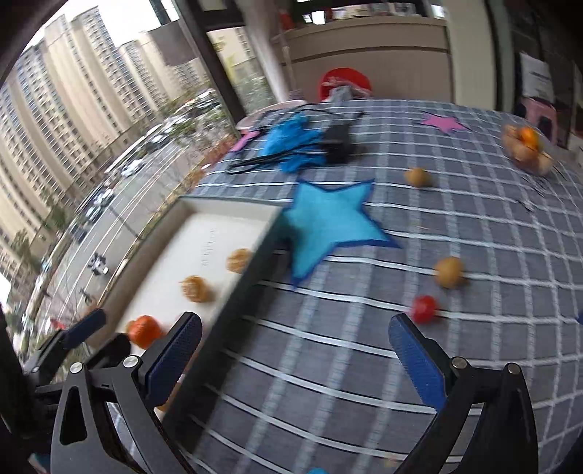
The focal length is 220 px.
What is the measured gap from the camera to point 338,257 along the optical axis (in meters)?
0.21

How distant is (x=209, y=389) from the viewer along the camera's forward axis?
0.543ft

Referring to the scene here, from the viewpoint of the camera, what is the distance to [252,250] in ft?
0.67

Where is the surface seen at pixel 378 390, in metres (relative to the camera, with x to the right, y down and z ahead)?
(0.060, 0.101, 0.130)

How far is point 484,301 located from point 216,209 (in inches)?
13.22

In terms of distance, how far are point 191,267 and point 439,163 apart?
0.36m

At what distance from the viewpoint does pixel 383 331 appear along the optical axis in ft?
0.51

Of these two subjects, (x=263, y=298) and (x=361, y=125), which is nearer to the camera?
(x=263, y=298)

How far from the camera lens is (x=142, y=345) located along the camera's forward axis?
0.18 m

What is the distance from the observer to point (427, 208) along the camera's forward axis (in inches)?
8.38

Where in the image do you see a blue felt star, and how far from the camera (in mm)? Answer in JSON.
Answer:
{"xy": [328, 222], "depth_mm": 244}

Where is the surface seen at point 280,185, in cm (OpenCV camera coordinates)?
(-1.9, -9.4, 31.9)

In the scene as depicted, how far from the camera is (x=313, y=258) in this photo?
0.22 m

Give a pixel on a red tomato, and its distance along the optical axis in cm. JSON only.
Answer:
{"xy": [423, 309], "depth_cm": 14.1}

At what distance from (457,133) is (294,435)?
475mm

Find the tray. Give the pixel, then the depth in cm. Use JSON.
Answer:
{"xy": [204, 233], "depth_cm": 29.6}

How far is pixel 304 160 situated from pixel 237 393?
304mm

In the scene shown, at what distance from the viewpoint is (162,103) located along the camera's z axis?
2.903ft

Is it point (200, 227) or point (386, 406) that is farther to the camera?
point (200, 227)

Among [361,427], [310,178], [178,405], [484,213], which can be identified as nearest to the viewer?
[361,427]
